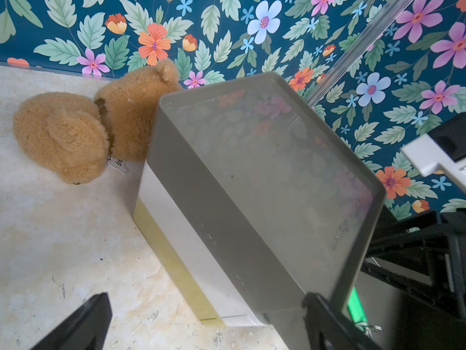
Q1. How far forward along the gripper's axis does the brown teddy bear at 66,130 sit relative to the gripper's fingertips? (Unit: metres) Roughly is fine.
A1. 0.18

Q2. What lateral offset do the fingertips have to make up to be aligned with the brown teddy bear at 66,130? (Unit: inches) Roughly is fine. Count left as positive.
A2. 6

